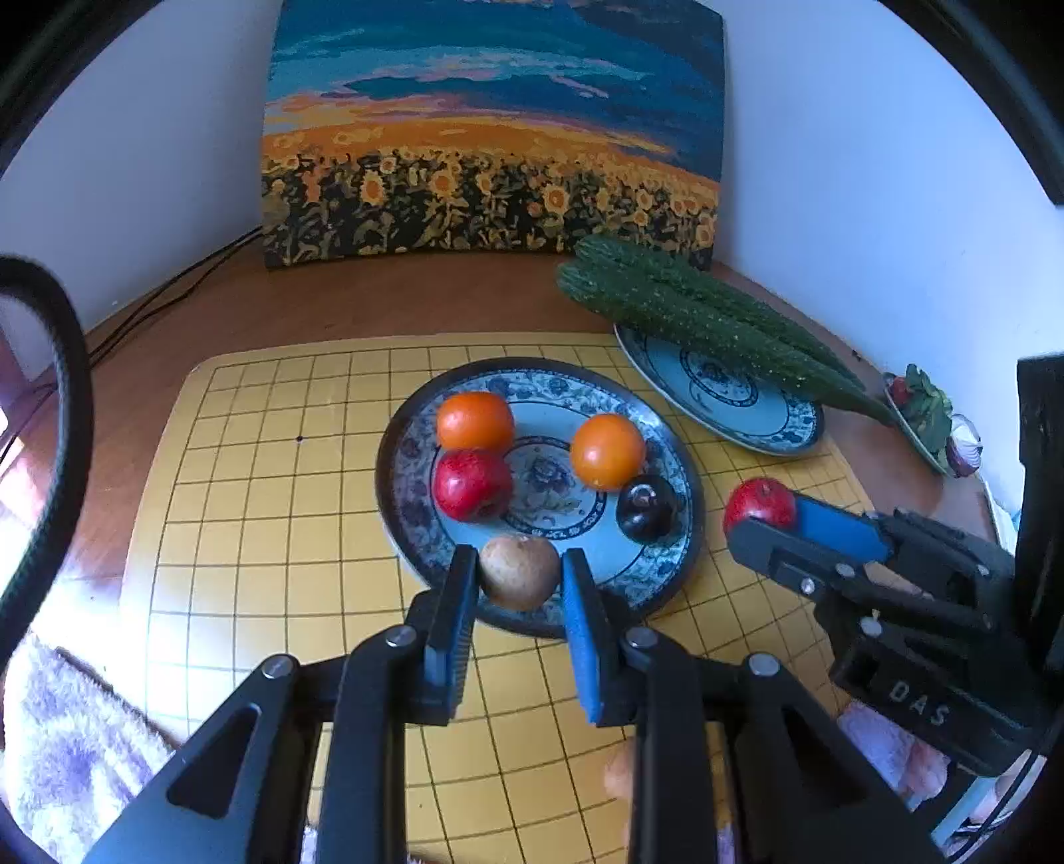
[INFO] depth to the blue-patterned plate located at <748, 412> (inches): 9.9
[INFO] the red fruit located at <471, 484> width (real) (inches): 1.2
[INFO] the sunflower painting camera distance (inches): 10.6
[INFO] proximity winner the blue patterned fruit plate located at <552, 397> vs the red fruit located at <471, 484>: red fruit
